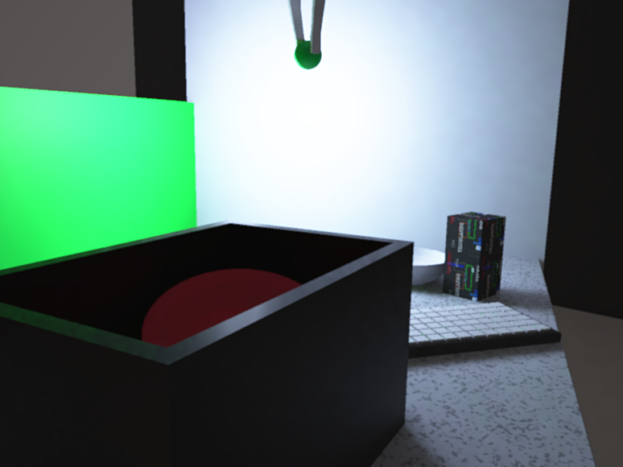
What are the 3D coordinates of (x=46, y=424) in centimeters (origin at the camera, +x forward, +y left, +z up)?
(28.2, 13.2, -9.5)

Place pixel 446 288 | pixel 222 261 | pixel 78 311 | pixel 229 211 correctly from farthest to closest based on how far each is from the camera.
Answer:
1. pixel 229 211
2. pixel 446 288
3. pixel 222 261
4. pixel 78 311

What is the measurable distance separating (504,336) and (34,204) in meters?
0.751

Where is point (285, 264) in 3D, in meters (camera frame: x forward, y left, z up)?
(0.543, 0.025, -0.030)

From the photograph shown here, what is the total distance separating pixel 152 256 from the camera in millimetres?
478

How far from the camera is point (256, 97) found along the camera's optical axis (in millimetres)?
1340

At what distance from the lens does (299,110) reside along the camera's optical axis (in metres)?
1.313

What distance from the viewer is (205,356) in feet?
0.831

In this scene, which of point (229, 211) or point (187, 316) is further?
point (229, 211)

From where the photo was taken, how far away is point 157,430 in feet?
0.794

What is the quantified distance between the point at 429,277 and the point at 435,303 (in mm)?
76

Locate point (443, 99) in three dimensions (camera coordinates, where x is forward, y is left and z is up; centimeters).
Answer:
(120.9, -28.1, 28.4)

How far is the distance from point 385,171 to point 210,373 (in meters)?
1.058

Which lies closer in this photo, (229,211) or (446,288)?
(446,288)

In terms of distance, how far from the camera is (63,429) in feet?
0.902

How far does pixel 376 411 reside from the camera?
0.452 meters

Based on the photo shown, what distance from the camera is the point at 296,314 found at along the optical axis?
32.2 centimetres

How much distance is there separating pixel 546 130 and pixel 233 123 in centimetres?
70.2

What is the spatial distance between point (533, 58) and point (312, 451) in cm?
102.4

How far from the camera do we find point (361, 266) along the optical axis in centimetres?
40.0

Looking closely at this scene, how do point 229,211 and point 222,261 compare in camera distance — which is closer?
point 222,261

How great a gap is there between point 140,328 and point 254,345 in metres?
0.221

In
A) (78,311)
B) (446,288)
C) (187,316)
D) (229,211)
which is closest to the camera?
(78,311)
